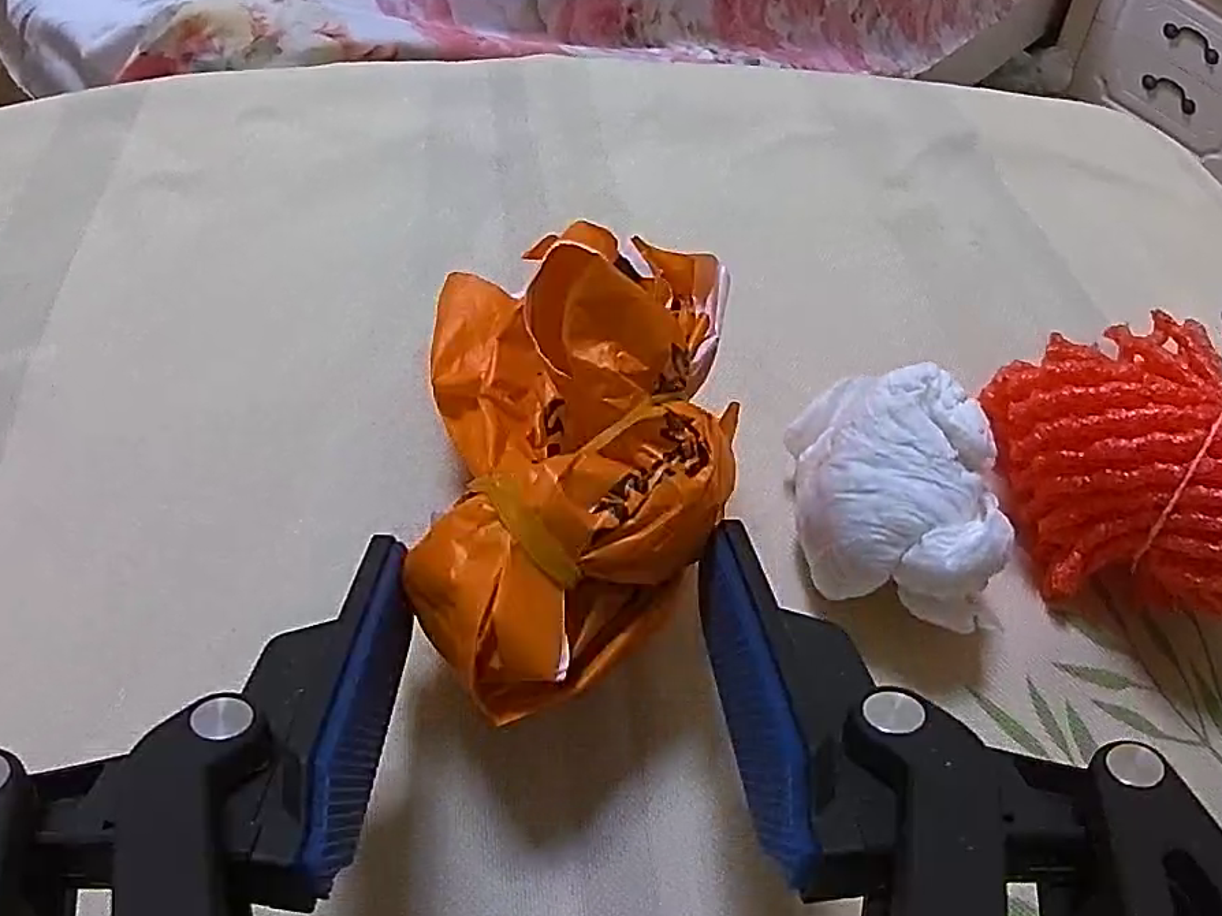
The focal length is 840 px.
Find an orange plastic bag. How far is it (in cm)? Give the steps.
Location: (561, 388)
Endpoints: (465, 464), (728, 495)
Span in pixels = √((728 - 465)² + (495 - 464)²) = 265 px
Actual span ≈ 3.7 cm
Depth = focal length × actual span / span in pixels = 840 × 3.7 / 265 = 11.7 cm
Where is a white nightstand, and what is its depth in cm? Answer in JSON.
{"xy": [1169, 37], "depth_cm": 118.4}
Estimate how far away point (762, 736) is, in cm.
8.1
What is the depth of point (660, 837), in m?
0.115
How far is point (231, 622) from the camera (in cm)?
13.4
